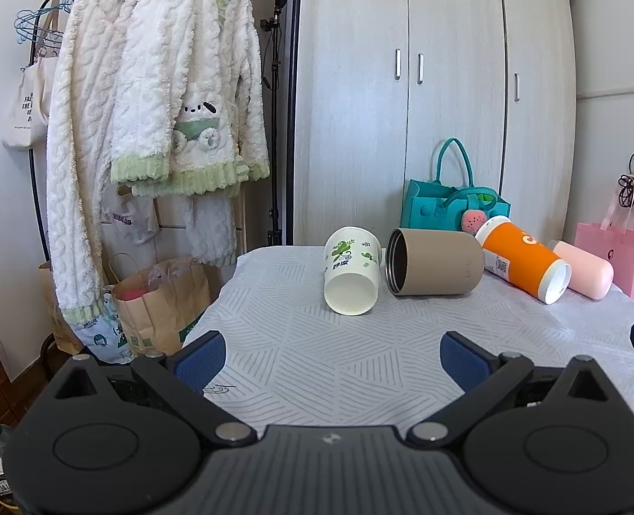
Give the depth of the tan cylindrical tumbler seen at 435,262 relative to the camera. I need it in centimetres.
Approx. 34.1 cm
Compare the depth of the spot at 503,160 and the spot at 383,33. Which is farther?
The spot at 503,160
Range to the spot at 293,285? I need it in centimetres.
Approx. 39.5 cm
